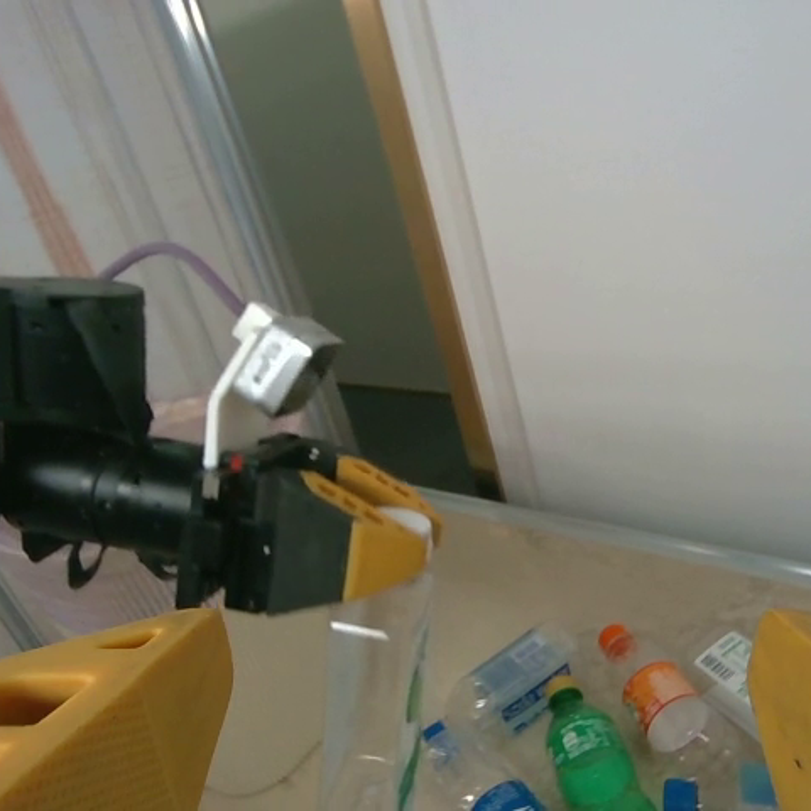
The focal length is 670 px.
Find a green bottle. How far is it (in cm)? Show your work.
Pixel: (595, 769)
Opposite edges: (555, 768), (619, 737)
Apparent size = sqrt((619 - 555)**2 + (768 - 737)**2) = 71 px
Physical size ~ 5.6 cm
Depth = focal length * physical size / apparent size = 670 * 5.6 / 71 = 52.8 cm
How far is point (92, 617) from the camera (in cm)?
49.5
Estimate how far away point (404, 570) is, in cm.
28.9
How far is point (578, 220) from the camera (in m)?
0.741
